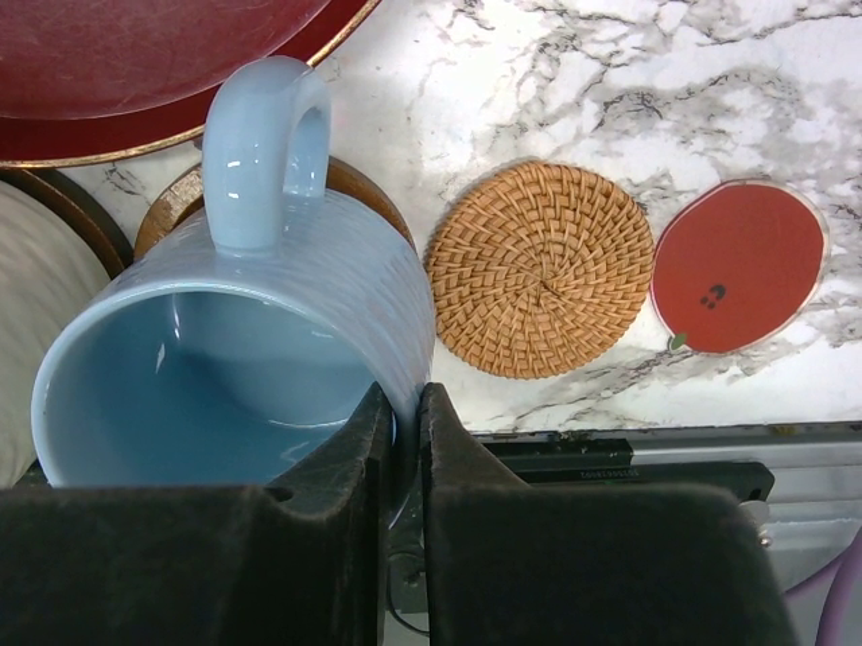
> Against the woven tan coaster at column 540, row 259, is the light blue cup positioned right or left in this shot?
Left.
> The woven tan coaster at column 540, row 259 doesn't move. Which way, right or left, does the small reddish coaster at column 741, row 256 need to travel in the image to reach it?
Left.
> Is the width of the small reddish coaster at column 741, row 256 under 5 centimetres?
No.
